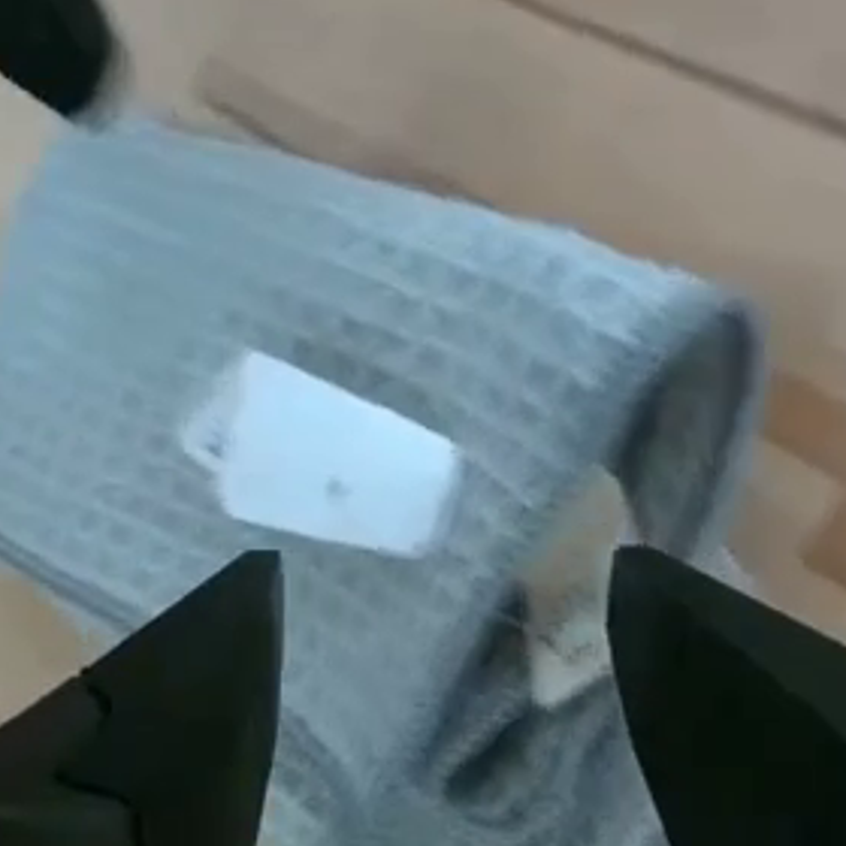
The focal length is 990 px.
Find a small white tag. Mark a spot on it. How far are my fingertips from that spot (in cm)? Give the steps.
Where the fingertips would meet: at (468, 609), depth ~ 10.9 cm
Small white tag: at (321, 463), depth ~ 14.7 cm
Forward = object depth - fingertip depth = 14.7 - 10.9 = 3.8 cm
Right of the fingertips ~ -1.8 cm
Down from the fingertips ~ -1.5 cm
Distance = sqrt(forward**2 + right**2 + down**2) = sqrt(3.8**2 + (-1.8)**2 + (-1.5)**2) = 4.5 cm
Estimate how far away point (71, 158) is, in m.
0.20
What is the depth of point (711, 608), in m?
0.09
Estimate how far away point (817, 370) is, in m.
0.15
